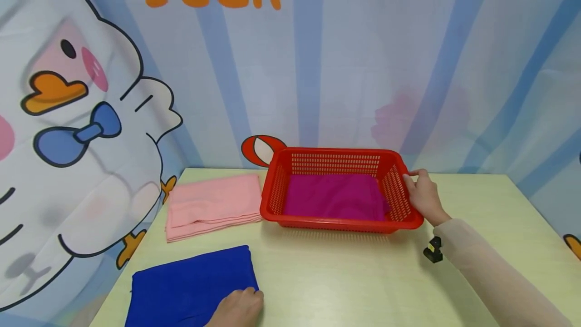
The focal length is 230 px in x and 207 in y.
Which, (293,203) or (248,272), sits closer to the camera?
(248,272)

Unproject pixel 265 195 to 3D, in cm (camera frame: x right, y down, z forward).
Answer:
(-6.2, 8.2, 55.1)

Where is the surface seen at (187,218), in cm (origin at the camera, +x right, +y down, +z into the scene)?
(-26.7, 15.6, 60.5)

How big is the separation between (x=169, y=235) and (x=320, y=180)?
1.363 feet

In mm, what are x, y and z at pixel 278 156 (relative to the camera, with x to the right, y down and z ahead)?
(-35, -23, 649)

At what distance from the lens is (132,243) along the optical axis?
21.88 inches

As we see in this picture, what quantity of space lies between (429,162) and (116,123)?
797 mm

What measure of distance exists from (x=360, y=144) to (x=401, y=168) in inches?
5.19

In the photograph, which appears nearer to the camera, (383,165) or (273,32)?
(273,32)

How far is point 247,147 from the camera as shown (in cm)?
69.3

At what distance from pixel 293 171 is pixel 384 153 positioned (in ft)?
0.860

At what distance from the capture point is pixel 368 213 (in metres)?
0.574

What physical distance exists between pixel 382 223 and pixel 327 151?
274mm

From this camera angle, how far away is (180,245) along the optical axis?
1.849 ft

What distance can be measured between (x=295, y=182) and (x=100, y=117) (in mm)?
453

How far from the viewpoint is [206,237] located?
580 mm

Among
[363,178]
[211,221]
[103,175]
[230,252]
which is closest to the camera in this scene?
[103,175]

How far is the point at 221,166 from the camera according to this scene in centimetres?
77.3

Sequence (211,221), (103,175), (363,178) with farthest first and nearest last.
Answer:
(363,178) → (211,221) → (103,175)

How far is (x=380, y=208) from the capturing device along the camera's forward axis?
1.936 feet

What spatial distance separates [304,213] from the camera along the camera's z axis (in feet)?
1.921

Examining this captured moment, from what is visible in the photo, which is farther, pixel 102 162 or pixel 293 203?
pixel 293 203

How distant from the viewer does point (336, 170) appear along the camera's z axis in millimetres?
689
